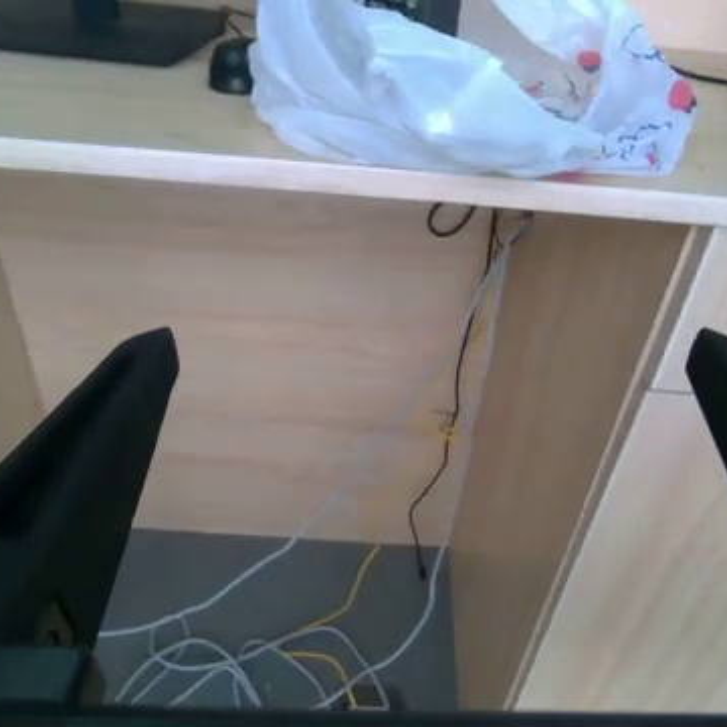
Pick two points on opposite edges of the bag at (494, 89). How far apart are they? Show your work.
Physical span ≈ 30.0 cm
Edges: (253, 89), (691, 89)
Apparent span = 691 - 253 = 438 px
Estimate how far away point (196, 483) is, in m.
1.243
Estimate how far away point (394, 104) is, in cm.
30.6
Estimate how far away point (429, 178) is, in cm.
38.4
